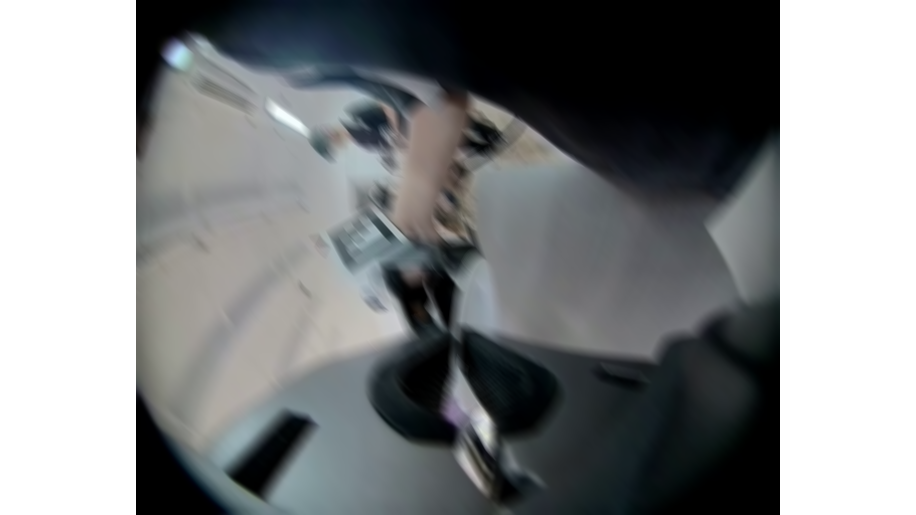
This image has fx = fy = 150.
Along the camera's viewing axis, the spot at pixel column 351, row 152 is 286.9 centimetres out.
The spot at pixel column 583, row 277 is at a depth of 27.0 centimetres.
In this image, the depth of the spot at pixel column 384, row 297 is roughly 15.2 centimetres.
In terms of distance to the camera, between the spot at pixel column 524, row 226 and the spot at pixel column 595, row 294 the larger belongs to the spot at pixel column 524, row 226.
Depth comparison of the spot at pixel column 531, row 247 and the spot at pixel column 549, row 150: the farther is the spot at pixel column 549, row 150.
